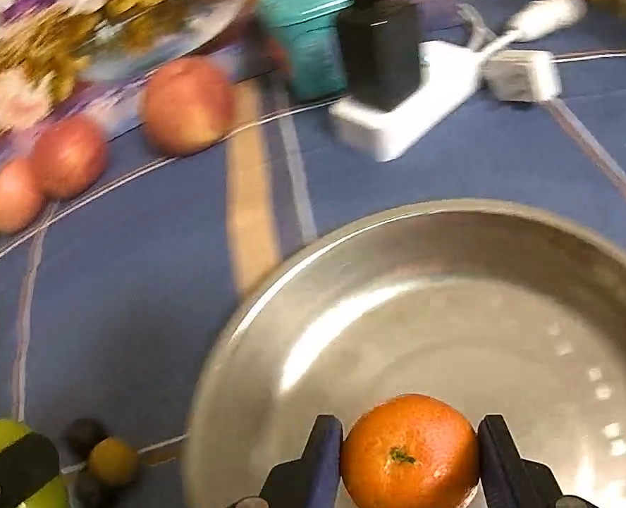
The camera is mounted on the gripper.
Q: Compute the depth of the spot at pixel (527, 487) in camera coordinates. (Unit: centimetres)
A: 7.0
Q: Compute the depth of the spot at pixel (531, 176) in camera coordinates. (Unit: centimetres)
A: 24.2
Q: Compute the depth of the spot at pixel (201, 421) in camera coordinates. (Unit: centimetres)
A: 17.2
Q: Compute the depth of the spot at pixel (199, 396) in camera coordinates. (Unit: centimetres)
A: 17.9
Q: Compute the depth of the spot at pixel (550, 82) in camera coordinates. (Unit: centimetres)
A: 25.7
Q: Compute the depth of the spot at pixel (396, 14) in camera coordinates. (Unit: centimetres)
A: 21.6
